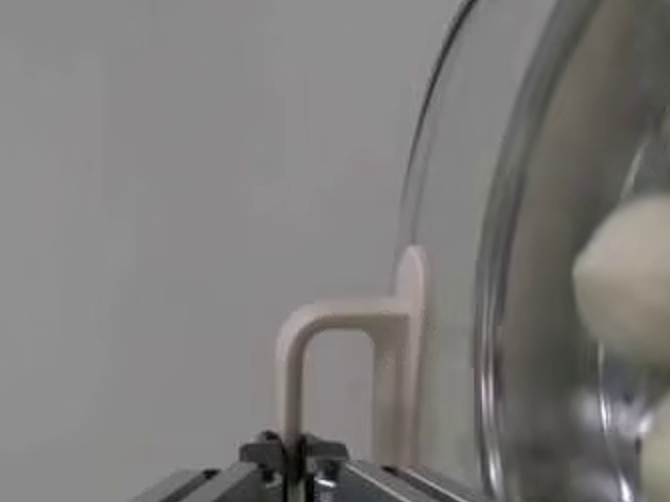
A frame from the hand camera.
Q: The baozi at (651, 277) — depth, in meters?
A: About 0.287 m
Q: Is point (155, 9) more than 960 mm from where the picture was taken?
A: No
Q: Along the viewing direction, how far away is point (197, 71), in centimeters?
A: About 52.6 cm
